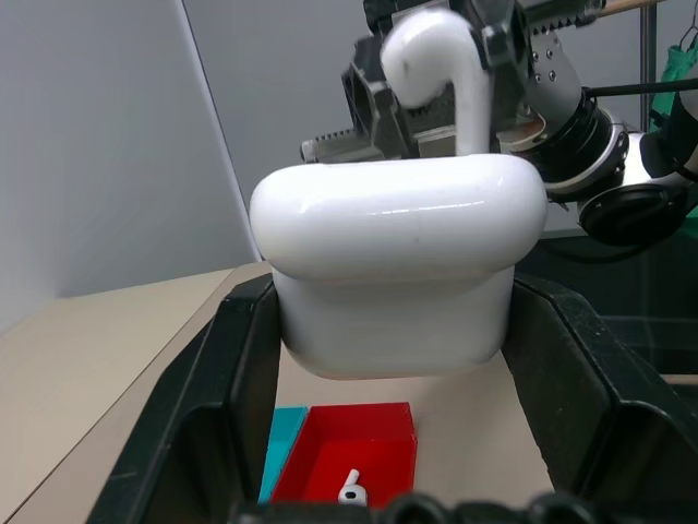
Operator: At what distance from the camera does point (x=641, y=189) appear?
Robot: 29.1 centimetres.
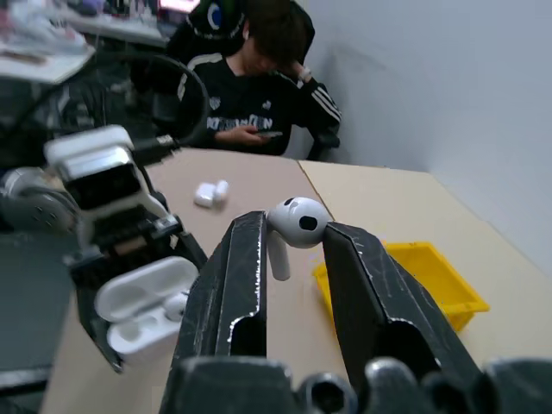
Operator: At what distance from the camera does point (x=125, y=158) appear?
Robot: 19.8 centimetres.
